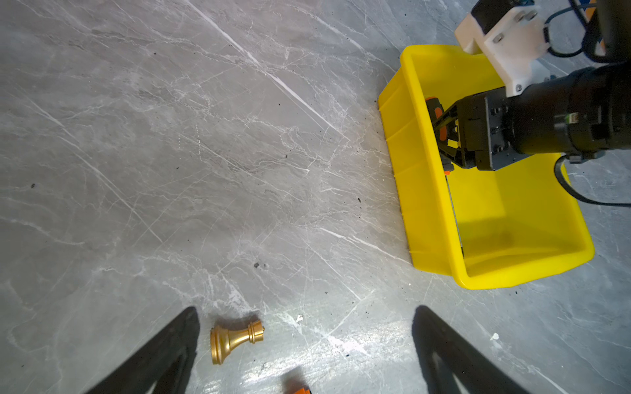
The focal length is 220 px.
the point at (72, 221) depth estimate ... 8.2 inches.
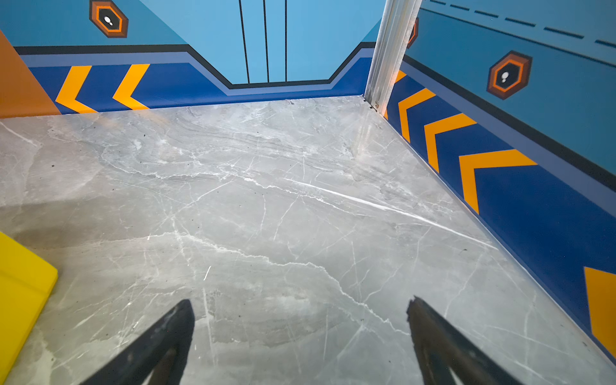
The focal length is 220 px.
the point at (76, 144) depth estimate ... 11.4 inches.
